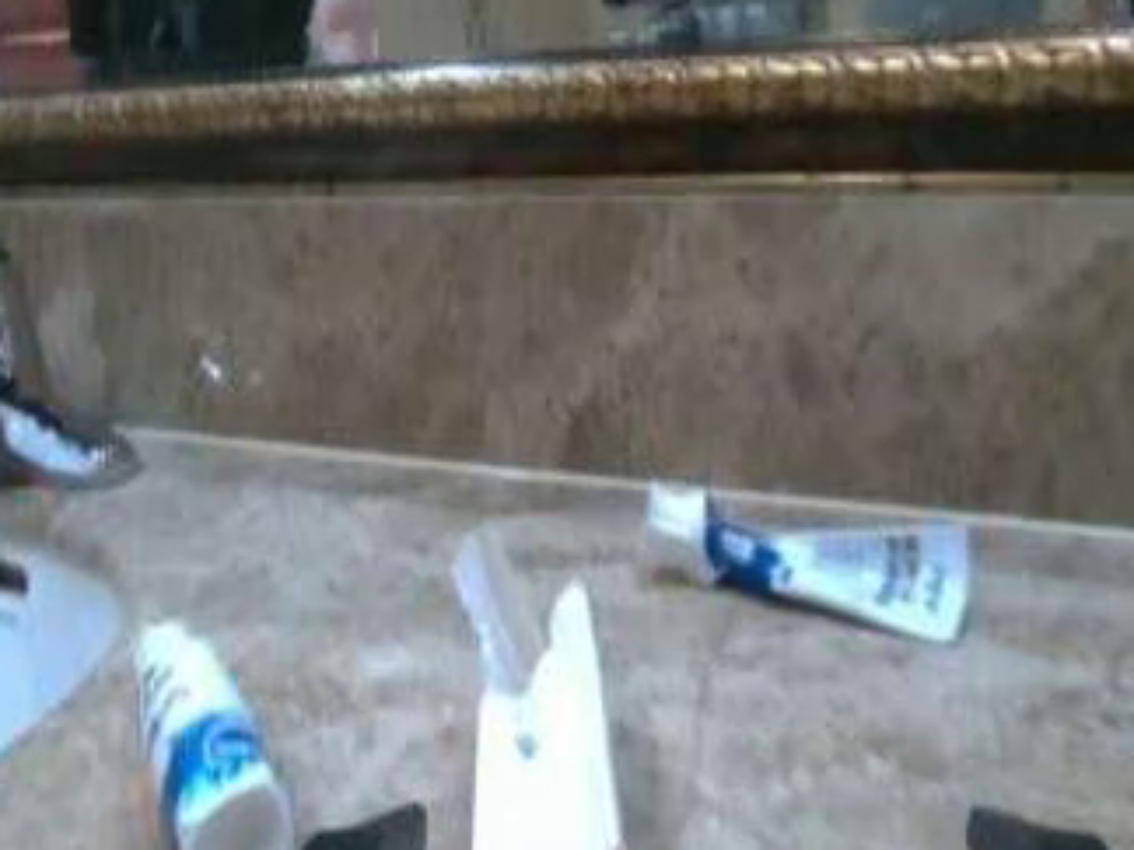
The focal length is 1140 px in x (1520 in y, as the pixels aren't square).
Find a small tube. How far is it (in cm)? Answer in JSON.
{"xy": [211, 757], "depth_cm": 37.3}
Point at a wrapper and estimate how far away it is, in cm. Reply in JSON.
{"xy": [544, 781], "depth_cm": 36.7}
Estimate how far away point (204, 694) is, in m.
0.406
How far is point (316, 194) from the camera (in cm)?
66.7
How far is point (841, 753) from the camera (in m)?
0.415
